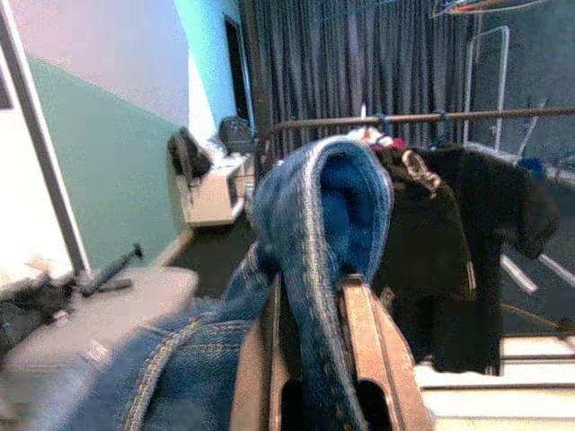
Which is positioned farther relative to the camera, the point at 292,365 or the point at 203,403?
the point at 203,403

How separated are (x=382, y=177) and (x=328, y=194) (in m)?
0.01

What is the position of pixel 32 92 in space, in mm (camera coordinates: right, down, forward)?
(-909, -437, 1278)

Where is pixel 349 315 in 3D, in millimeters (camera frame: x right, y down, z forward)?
(13, 22, 79)

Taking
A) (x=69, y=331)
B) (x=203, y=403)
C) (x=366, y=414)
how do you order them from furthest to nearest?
(x=69, y=331)
(x=203, y=403)
(x=366, y=414)

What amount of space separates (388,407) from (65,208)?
1.59 metres

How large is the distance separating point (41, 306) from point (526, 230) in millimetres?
1269

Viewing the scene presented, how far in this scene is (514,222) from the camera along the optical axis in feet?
2.41

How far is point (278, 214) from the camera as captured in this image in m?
0.09

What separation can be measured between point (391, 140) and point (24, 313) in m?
1.10

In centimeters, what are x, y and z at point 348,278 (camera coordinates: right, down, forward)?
(1.5, 1.6, 9.3)

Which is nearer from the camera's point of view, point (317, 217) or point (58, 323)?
point (317, 217)

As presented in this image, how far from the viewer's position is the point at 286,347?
73 mm

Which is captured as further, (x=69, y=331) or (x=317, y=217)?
(x=69, y=331)

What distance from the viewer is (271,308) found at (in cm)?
8.2

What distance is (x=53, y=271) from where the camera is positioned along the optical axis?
4.171ft

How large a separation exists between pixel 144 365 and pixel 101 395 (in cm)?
1.4

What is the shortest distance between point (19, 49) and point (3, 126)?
0.949 feet

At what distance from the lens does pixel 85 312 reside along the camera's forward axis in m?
1.11

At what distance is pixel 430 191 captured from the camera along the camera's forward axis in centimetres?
76.2

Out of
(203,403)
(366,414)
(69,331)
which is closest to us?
(366,414)

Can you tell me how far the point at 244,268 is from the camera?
12.0 cm

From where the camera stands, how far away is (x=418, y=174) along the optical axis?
30.72 inches
